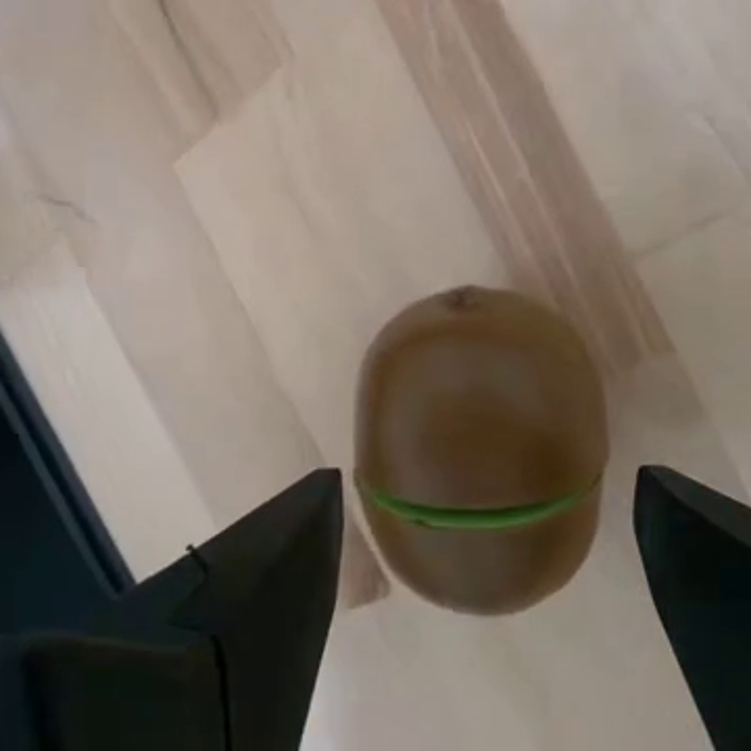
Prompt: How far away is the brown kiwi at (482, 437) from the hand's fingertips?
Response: About 11 millimeters from the brown kiwi at (482, 437).

